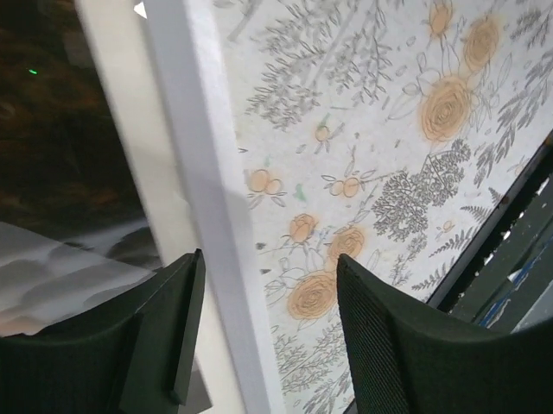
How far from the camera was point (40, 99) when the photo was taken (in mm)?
143

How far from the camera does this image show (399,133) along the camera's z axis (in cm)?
22.5

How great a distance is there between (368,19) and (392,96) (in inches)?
1.76

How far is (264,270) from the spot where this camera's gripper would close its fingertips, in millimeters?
80

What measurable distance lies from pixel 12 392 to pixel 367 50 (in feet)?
0.651

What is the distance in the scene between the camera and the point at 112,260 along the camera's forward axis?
0.183m

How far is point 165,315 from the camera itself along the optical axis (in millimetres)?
95

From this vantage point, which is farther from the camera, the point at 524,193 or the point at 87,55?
the point at 524,193

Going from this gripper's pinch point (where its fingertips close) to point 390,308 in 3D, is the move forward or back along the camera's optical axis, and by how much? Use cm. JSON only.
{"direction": "back", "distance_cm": 6.2}

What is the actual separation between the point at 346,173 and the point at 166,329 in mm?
152

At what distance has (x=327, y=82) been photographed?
0.192m

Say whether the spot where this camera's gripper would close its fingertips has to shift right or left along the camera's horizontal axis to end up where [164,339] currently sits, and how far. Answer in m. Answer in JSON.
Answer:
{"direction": "left", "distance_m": 0.025}

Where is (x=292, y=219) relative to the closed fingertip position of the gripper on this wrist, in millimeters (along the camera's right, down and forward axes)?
(13, -13, 70)

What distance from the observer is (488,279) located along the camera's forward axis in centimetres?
33.5

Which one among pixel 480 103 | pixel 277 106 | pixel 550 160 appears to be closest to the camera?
pixel 277 106

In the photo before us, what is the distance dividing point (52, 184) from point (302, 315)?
0.570 ft

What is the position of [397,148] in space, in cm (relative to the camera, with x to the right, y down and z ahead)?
(7.4, -3.6, 22.9)

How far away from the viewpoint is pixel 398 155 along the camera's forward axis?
23.2 centimetres

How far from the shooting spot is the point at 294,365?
275 millimetres

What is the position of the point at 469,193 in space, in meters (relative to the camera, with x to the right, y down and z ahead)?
(0.143, -0.010, 0.275)

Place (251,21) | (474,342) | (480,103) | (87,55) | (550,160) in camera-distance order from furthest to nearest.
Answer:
1. (550,160)
2. (480,103)
3. (251,21)
4. (87,55)
5. (474,342)

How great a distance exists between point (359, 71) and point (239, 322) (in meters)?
0.164

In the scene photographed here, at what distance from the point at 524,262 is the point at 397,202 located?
189 mm

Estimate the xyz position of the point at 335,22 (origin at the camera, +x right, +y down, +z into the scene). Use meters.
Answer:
(0.029, -0.089, 0.181)

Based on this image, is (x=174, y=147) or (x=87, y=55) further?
(x=174, y=147)

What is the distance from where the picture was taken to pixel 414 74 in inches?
8.32

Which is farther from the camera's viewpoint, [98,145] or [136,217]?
[136,217]
